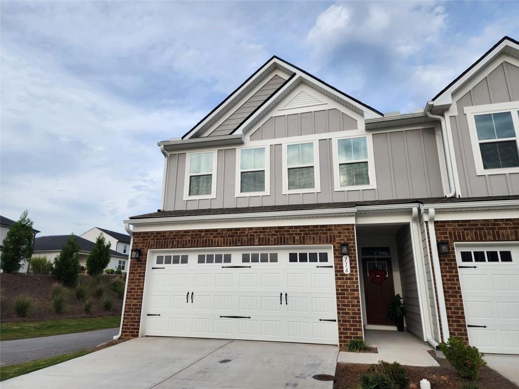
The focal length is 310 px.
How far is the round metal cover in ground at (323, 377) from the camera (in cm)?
454.3
